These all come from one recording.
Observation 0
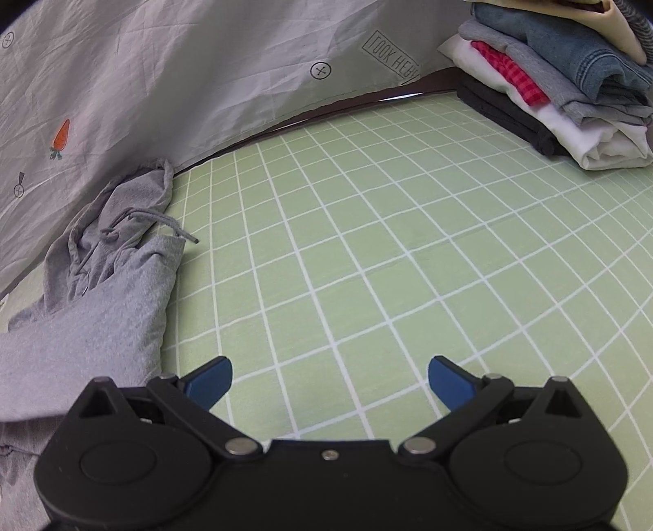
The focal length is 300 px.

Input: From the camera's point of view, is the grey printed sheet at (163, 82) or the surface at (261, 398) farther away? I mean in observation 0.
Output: the grey printed sheet at (163, 82)
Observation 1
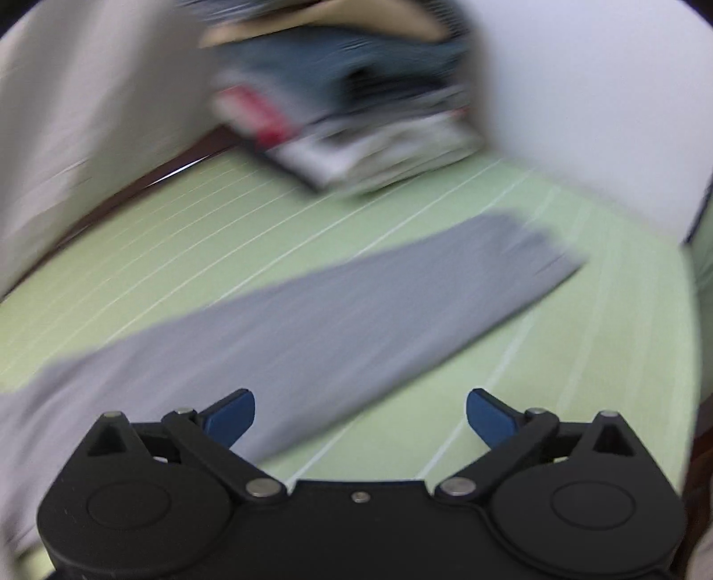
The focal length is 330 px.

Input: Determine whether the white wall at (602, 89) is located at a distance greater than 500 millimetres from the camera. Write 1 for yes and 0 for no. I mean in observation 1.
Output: 0
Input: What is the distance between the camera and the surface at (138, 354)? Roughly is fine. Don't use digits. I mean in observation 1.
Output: two hundred four millimetres
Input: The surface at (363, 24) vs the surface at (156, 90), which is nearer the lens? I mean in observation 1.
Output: the surface at (363, 24)
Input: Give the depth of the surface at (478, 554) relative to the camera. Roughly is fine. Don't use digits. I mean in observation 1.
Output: thirty-nine millimetres
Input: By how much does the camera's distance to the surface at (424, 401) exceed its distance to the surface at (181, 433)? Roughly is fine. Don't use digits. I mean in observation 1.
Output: one hundred fifteen millimetres
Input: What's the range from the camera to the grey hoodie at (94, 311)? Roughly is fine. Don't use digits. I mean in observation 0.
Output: two hundred thirty-five millimetres
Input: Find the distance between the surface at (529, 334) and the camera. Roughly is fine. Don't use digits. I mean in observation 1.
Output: two hundred twenty millimetres
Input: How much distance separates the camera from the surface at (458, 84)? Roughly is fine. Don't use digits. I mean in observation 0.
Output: four hundred twenty-three millimetres
